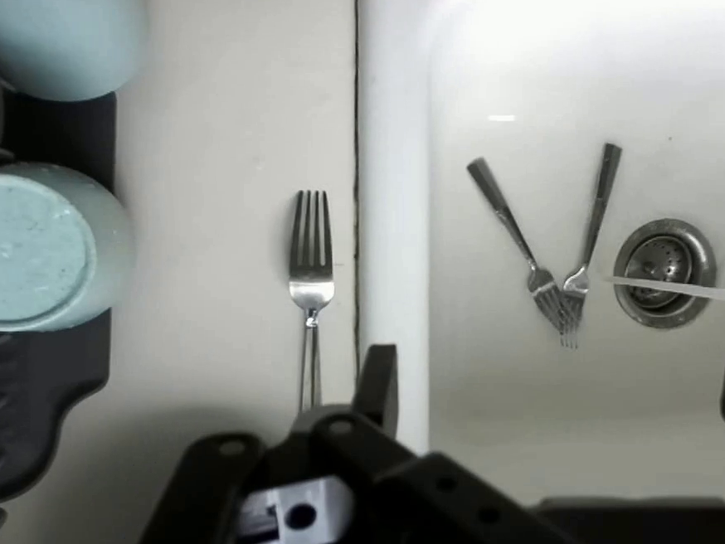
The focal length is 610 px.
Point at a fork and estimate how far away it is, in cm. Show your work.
Pixel: (545, 290)
Opposite edges: (475, 160), (565, 329)
Size in the image = sqrt((565 - 475)^2 + (329 - 160)^2) = 191 px
Real size: about 18.4 cm
Depth = focal length * real size / size in the image = 610 * 18.4 / 191 = 58.8 cm
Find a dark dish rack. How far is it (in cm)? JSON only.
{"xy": [58, 133], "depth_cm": 33.8}
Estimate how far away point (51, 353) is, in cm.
33.9
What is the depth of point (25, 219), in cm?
21.7
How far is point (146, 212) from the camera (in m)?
0.364
